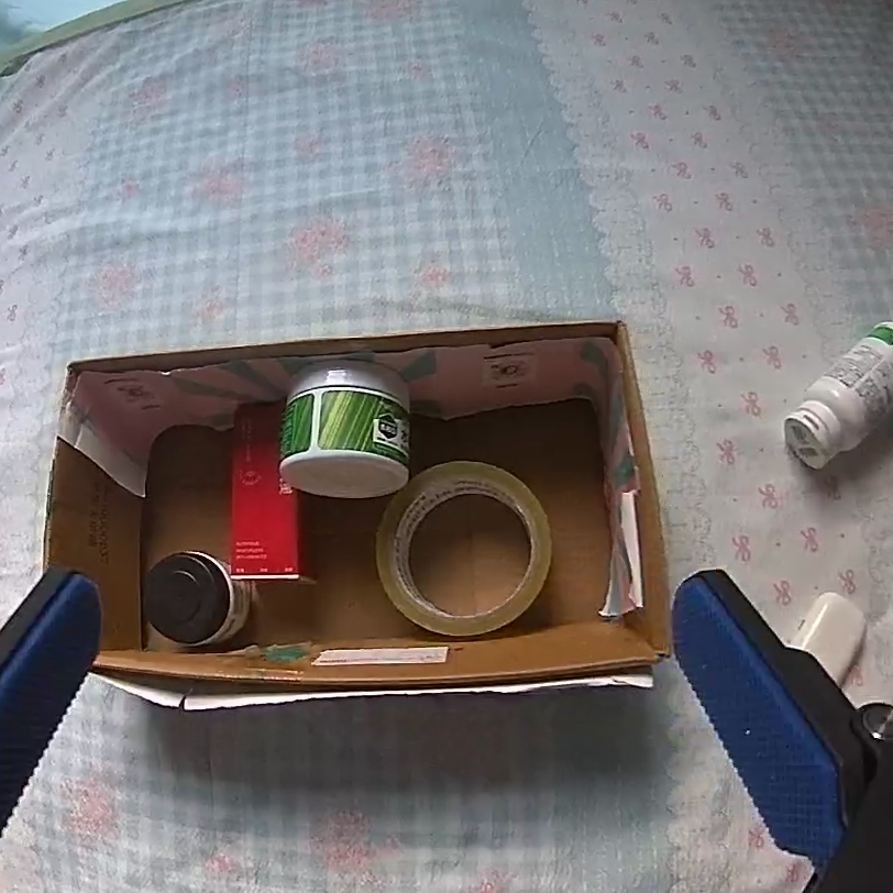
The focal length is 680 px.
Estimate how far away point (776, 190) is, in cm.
42.9
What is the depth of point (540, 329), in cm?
32.9
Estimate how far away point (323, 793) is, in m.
0.346
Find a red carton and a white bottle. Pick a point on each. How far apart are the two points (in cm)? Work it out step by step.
Red carton: pixel (262, 504), depth: about 37.9 cm
White bottle: pixel (861, 389), depth: about 33.0 cm
Gap across the image: about 36.1 cm
Depth gap = 37.9 - 33.0 = 4.9 cm
Total distance = sqrt(gap across the image^2 + depth gap^2) = sqrt(36.1^2 + 4.9^2) = 36.4 cm
